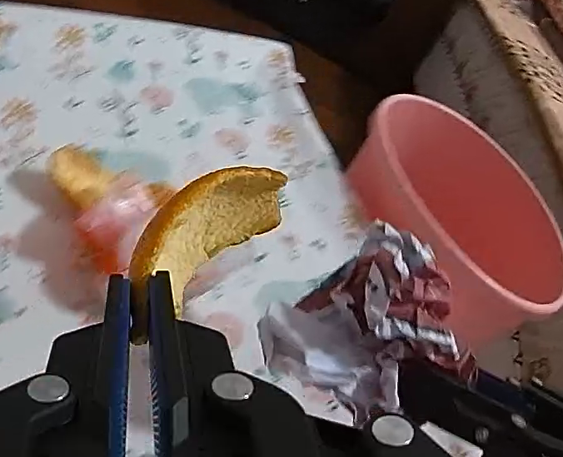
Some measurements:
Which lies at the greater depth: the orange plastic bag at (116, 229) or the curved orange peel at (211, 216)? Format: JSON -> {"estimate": "orange plastic bag"}
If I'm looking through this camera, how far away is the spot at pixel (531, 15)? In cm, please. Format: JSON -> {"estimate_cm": 151.2}
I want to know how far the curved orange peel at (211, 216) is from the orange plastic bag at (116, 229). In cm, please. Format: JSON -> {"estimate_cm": 7.8}
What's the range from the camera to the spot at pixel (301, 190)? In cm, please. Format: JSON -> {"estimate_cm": 33.9}
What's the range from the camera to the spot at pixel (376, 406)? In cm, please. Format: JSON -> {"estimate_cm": 18.2}
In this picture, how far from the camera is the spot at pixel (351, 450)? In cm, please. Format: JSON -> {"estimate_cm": 7.6}
